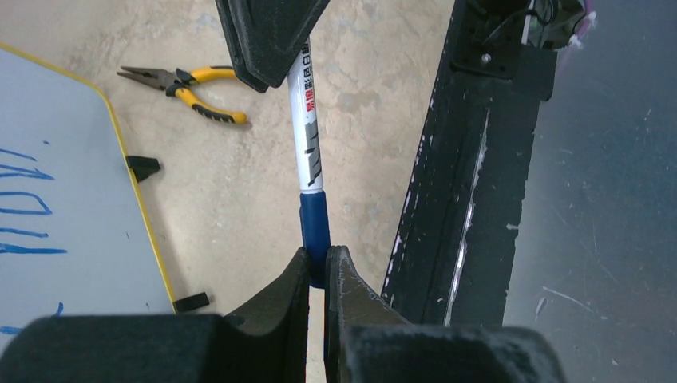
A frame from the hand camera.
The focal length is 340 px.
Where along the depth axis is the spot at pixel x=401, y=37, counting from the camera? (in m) About 0.394 m.
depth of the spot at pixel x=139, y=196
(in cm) About 33.0 cm.
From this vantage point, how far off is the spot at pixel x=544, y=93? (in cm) About 36.4 cm.
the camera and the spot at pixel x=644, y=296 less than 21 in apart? Yes.
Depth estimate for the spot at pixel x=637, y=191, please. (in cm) About 33.5 cm.
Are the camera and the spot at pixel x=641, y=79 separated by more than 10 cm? Yes.
